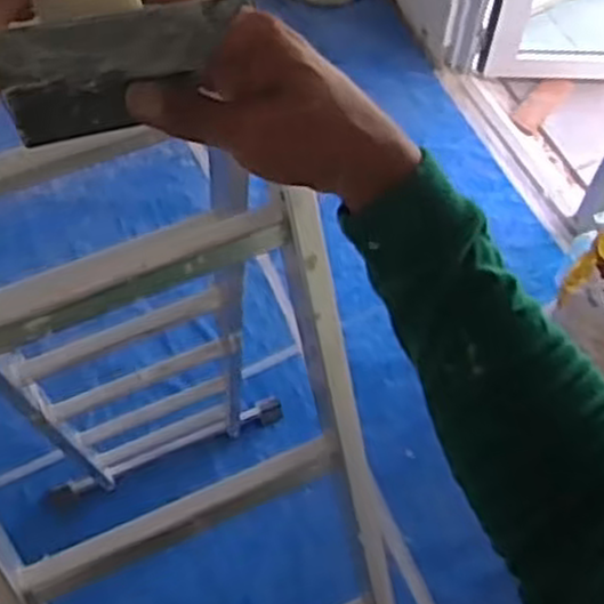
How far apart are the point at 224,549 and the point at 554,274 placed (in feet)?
3.58

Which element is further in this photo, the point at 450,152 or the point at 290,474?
the point at 450,152

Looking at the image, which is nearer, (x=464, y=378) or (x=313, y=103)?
(x=313, y=103)

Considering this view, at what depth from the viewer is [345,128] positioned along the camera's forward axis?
1.356 feet

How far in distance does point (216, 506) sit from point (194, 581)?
1.32 metres

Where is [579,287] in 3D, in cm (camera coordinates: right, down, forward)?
(64.1, -3.8, 206.0)

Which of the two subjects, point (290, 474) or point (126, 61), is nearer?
point (126, 61)

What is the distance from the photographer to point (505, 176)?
2.55m

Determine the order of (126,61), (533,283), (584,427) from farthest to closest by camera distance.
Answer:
1. (533,283)
2. (584,427)
3. (126,61)

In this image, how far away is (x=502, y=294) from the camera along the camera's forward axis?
44.8 centimetres

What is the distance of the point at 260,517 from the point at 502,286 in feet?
5.59

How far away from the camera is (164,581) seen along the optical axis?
2.08m

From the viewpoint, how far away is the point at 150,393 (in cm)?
222.9

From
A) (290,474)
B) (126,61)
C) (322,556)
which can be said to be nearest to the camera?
(126,61)

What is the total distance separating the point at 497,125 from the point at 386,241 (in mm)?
2354

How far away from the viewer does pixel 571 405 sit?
0.45m

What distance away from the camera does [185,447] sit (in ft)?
7.29

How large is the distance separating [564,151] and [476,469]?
97.79 inches

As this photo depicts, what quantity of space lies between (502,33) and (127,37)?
250.5cm

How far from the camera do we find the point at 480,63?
9.121 ft

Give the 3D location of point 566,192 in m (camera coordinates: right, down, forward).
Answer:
(0.783, -0.327, 2.610)

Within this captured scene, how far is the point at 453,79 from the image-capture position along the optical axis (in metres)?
2.81

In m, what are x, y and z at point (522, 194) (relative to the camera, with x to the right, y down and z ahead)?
(0.624, -0.307, 2.504)
